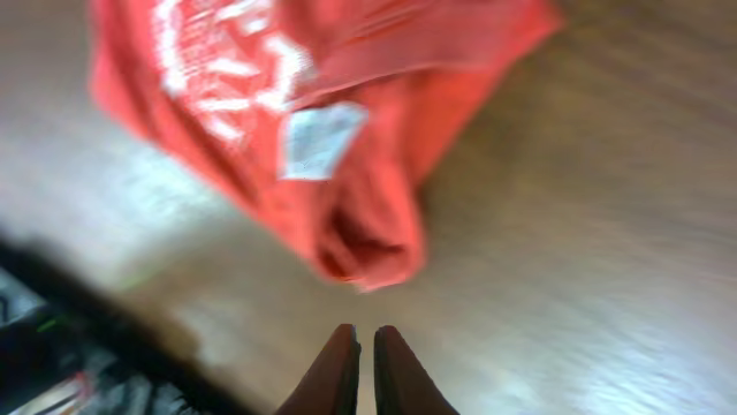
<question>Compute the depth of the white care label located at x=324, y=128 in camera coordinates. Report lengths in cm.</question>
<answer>Looks like 17.6 cm.</answer>
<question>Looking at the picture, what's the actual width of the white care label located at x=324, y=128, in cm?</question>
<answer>3.2 cm</answer>
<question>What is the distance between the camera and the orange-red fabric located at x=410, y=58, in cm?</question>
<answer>Around 15.2 cm.</answer>
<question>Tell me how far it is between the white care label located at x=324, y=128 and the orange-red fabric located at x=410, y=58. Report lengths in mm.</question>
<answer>Approximately 51 mm.</answer>
